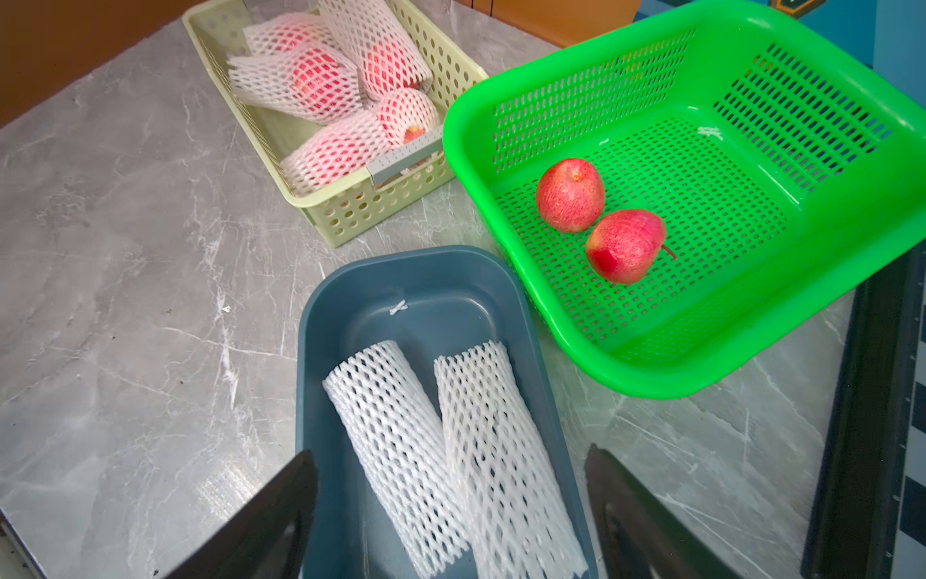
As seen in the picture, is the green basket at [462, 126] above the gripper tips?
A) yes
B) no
A) yes

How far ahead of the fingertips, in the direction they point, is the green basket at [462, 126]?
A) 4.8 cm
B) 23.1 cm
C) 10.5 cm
B) 23.1 cm

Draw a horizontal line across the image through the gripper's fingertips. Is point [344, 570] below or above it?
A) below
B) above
A) below

